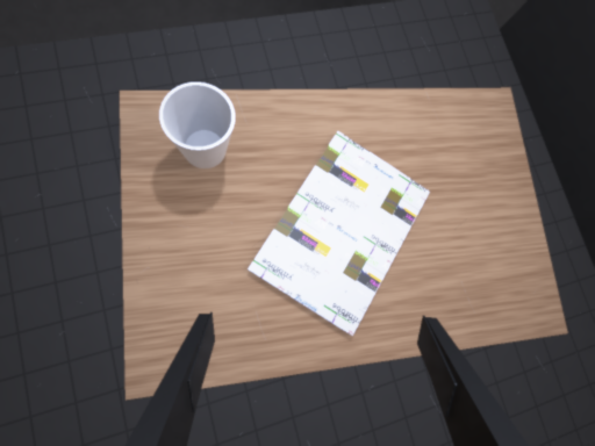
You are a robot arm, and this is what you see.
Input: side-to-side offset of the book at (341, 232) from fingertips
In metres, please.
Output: 0.048 m right
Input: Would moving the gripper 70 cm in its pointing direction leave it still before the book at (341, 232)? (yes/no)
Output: No
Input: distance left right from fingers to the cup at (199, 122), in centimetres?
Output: 13.6 cm left
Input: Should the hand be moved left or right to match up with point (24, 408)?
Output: Left
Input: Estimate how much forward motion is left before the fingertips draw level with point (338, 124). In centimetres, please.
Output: 41.1 cm
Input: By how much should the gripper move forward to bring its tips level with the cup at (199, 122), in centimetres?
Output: 35.4 cm
